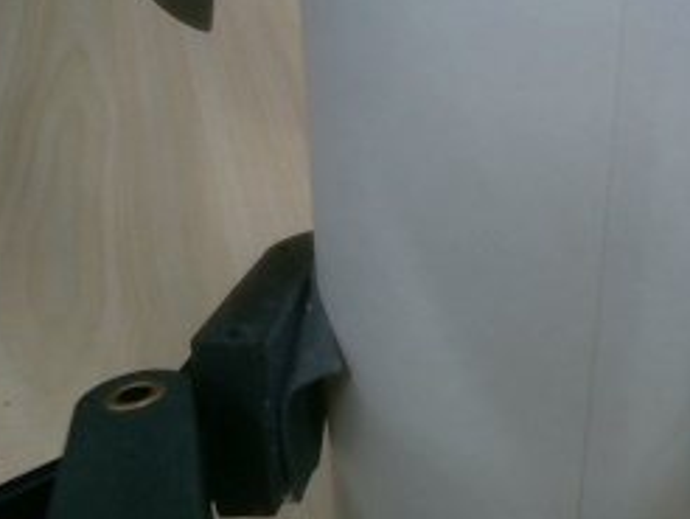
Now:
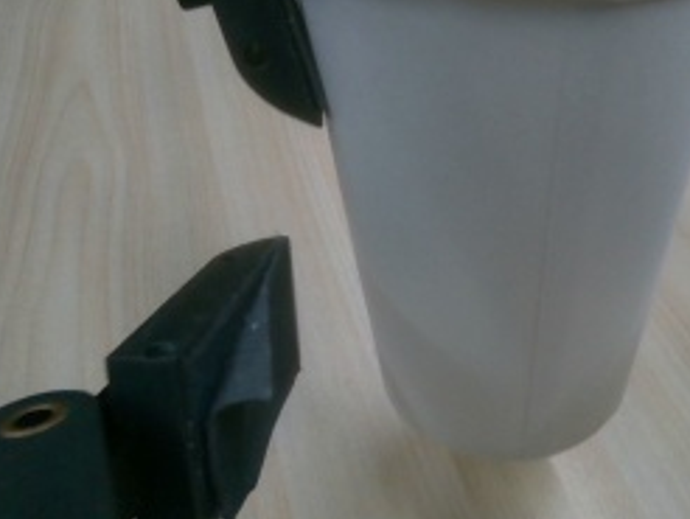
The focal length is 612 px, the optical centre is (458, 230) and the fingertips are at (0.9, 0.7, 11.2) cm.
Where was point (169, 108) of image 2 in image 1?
[160, 69]
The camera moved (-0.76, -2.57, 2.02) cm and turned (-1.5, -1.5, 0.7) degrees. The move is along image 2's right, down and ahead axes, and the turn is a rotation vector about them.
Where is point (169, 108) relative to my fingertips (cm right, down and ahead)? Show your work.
Same point in image 1: (160, 69)
Lens distortion: small
Corrected for the turn = (160, 69) rotated by (1.5, 1.5, -0.7) degrees = (176, 57)
Disparity in y = 57 - 108 = -51 px
Pixels from centre = 57 - 230 = -173 px
Depth = (focal length · move down - pixels from centre · move ahead) / disparity = (612 · (-2.57) - (-173) · 2.02) / (-51) = (-1572.84 - (-349.46)) / (-51) = -1223.38 / (-51) = 24.0 cm
Right of the camera = (x - centre x) · depth / focal length = (169 - 458) · 24.0 / 612 = -11.3 cm
Down from the camera = (y - centre y) · depth / focal length = (108 - 230) · 24.0 / 612 = -4.8 cm
From the fingertips = (right, down, depth) - fingertips = (-11.3, -4.8, 24.0) - (0.9, 0.7, 11.2) = (-12.2, -5.5, 12.8) cm
Would closing now pinch that exact spot? no
